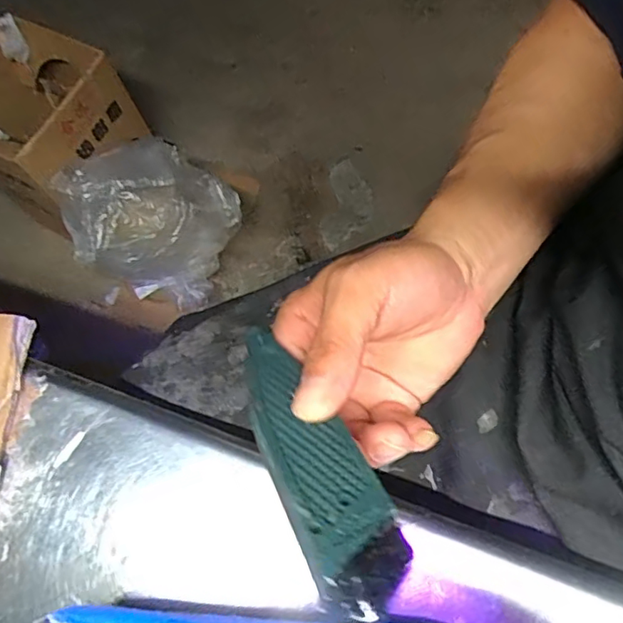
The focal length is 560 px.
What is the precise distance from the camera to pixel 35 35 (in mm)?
1058

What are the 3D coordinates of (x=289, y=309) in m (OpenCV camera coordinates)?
(-0.011, -0.001, 0.270)

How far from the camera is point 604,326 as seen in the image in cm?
30.7

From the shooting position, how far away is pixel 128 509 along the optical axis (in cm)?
32.2

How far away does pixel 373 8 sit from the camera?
1445mm

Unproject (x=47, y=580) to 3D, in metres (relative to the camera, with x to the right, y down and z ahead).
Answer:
(-0.146, 0.149, 0.309)

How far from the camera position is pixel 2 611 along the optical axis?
30.6 centimetres

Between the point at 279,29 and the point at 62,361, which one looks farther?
the point at 279,29

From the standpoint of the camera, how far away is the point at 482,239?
280mm

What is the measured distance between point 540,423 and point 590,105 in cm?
18.9

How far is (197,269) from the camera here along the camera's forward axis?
41.88 inches

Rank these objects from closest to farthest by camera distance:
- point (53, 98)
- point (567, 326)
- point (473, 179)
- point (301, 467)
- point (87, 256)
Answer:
point (301, 467) → point (473, 179) → point (567, 326) → point (87, 256) → point (53, 98)

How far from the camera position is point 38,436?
33.8cm

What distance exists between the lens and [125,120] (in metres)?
1.099

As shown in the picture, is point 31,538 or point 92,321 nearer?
point 31,538

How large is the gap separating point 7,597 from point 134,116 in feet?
3.264

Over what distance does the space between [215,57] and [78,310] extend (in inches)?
35.90

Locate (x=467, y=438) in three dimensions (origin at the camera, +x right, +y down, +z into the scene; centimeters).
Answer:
(10.4, 8.4, 37.1)

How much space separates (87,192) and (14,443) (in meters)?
0.614

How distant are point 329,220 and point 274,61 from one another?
633 millimetres

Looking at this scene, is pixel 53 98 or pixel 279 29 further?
pixel 279 29

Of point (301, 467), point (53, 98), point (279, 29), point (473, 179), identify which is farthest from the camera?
point (279, 29)

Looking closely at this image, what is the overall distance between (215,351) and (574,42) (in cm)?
28.7
